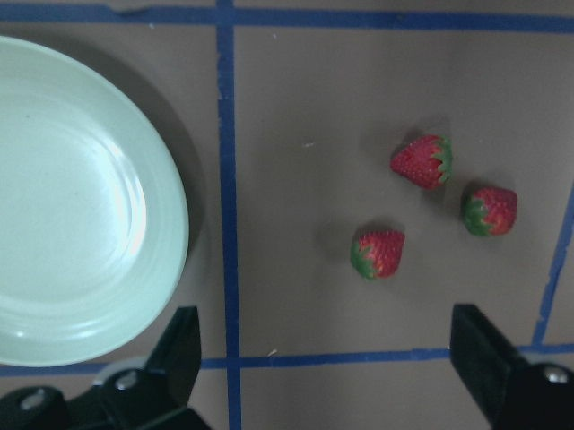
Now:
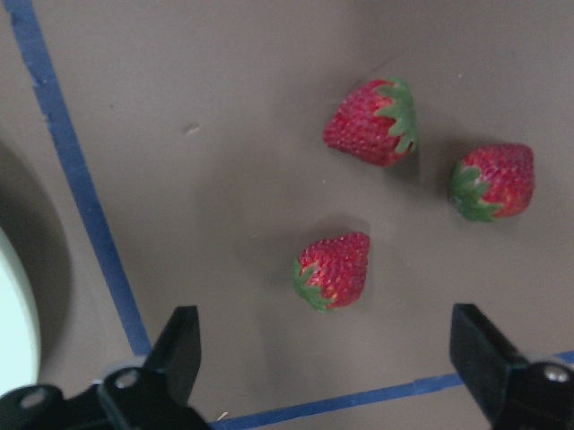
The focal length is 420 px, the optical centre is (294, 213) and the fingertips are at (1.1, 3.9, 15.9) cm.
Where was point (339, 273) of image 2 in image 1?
[387, 253]
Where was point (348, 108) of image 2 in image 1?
[413, 149]
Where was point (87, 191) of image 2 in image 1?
[230, 172]
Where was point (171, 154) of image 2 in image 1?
[290, 157]
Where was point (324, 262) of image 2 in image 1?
[377, 244]
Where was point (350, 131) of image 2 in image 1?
[412, 163]
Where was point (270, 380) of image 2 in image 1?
[311, 330]
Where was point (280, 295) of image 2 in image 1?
[335, 265]
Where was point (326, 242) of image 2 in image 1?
[378, 232]
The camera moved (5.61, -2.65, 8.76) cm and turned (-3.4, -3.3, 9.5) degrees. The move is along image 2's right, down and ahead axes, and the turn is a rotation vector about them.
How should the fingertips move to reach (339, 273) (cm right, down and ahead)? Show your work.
Match in image 1: (387, 253)
Lens distortion: small
Corrected for the turn = (387, 253) rotated by (3.4, 3.3, -9.5) degrees = (416, 210)
Disparity in x = 416 - 339 = 77 px
Pixels from centre = 416 - 294 = 122 px
Depth = (focal length * move right - pixels from centre * move ahead) / disparity = (420 * 5.61 - 122 * 8.76) / 77 = (2356.2 - 1068.72) / 77 = 1287.48 / 77 = 16.7 cm
Right of the camera = (x - centre x) * depth / focal length = (339 - 294) * 16.7 / 420 = 1.8 cm
Down from the camera = (y - centre y) * depth / focal length = (273 - 213) * 16.7 / 420 = 2.4 cm
From the fingertips = (right, down, depth) - fingertips = (1.8, 2.4, 16.7) - (1.1, 3.9, 15.9) = (0.7, -1.5, 0.8) cm
If I closed now, would that point be between the fingertips? maybe
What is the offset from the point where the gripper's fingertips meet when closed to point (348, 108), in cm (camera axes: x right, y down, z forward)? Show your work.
Match in image 1: (413, 149)
Lens distortion: small
Corrected for the turn = (413, 149) rotated by (3.4, 3.3, -9.5) degrees = (426, 100)
Disparity in x = 426 - 348 = 78 px
Pixels from centre = 426 - 294 = 132 px
Depth = (focal length * move right - pixels from centre * move ahead) / disparity = (420 * 5.61 - 132 * 8.76) / 78 = (2356.2 - 1156.32) / 78 = 1199.88 / 78 = 15.4 cm
Right of the camera = (x - centre x) * depth / focal length = (348 - 294) * 15.4 / 420 = 2.0 cm
Down from the camera = (y - centre y) * depth / focal length = (108 - 213) * 15.4 / 420 = -3.9 cm
From the fingertips = (right, down, depth) - fingertips = (2.0, -3.9, 15.4) - (1.1, 3.9, 15.9) = (0.9, -7.8, -0.5) cm
If I closed now, would that point be between the fingertips? no
